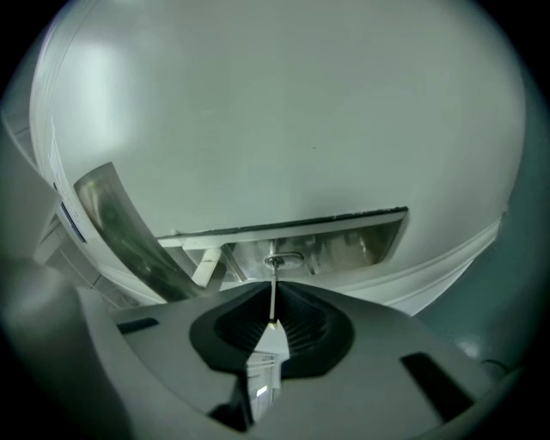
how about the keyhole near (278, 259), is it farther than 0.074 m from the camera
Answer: Yes.
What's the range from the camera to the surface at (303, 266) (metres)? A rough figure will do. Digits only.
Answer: 0.13
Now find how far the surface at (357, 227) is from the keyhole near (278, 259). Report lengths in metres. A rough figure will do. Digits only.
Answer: 0.08
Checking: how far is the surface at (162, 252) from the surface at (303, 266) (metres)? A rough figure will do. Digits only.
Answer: 0.12
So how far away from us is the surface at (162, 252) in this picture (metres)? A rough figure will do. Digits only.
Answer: 0.07
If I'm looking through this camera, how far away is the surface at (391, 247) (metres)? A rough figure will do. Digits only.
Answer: 0.12
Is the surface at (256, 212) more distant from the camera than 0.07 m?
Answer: Yes.
